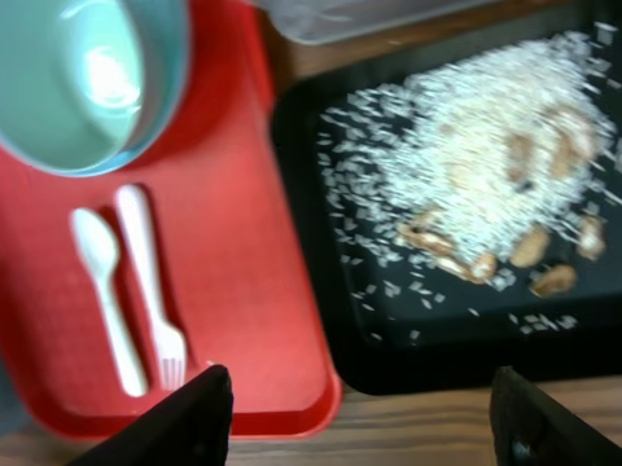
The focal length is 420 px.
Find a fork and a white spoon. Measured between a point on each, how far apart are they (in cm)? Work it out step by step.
Fork: pixel (132, 202), depth ≈ 29.0 cm
White spoon: pixel (97, 247), depth ≈ 30.6 cm
Difference in the image plane ≈ 4.7 cm
Depth difference = 30.6 − 29.0 = 1.6 cm
Total distance = √(difference in the image plane² + depth difference²) = √(4.7² + 1.6²) = 5.0 cm
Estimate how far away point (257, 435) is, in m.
0.311
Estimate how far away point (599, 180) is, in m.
0.226
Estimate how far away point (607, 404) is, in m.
0.261
